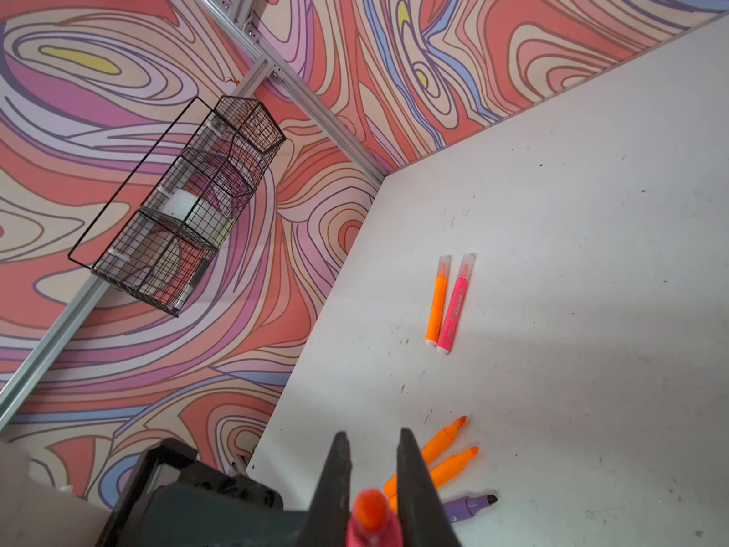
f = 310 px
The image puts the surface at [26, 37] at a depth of 496 mm.
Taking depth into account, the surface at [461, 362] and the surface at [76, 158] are 678 mm apart.
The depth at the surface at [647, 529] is 193 mm.
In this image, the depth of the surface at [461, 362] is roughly 362 mm.
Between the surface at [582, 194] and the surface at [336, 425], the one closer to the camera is the surface at [582, 194].
